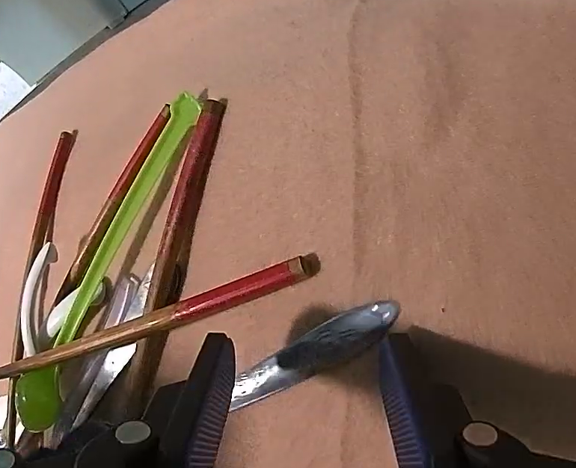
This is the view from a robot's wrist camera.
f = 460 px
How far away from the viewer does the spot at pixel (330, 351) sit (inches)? ~5.0 inches
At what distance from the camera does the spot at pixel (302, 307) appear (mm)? ~140 millimetres
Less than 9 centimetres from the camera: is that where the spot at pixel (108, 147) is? no
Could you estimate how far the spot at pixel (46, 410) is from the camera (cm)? ~18.0 centimetres
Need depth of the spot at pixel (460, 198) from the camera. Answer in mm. ~118 millimetres
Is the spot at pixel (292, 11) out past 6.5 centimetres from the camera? yes
